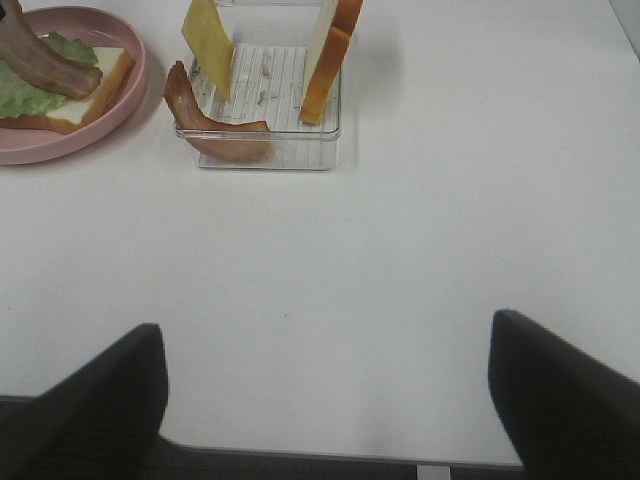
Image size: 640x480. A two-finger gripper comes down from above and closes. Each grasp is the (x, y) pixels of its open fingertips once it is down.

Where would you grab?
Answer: [[169, 164], [243, 120]]

